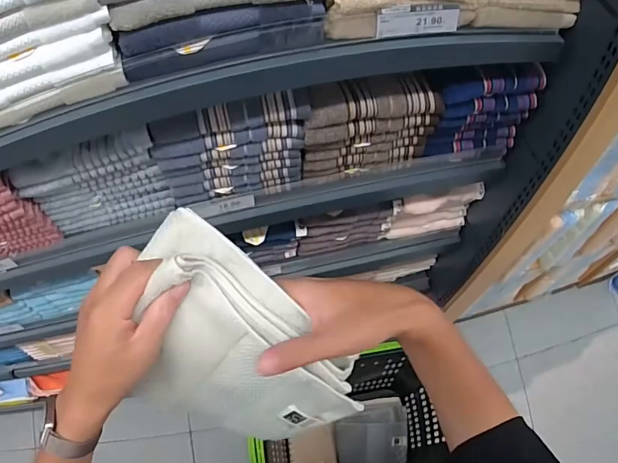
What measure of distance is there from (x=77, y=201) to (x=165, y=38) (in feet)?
0.976

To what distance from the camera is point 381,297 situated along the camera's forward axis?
338 mm

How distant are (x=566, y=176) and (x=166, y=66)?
0.635 m

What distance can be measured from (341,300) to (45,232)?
0.509 m

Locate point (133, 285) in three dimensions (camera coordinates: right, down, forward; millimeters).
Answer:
(-126, 38, 314)

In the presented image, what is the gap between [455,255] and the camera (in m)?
1.074

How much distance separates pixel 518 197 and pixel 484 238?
0.590ft

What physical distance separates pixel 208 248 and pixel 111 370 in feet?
0.389

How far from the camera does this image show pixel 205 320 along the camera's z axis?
1.103 ft

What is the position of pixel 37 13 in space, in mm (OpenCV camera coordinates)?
(-223, -204, 322)

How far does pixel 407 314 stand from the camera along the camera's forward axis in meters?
0.336

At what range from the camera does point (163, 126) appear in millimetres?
518

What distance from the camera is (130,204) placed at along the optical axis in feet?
2.084

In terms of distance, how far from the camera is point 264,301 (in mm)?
336

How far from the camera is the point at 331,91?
1.784ft

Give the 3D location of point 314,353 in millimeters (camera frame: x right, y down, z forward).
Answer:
(5, 82, 308)

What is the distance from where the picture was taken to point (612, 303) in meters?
1.756
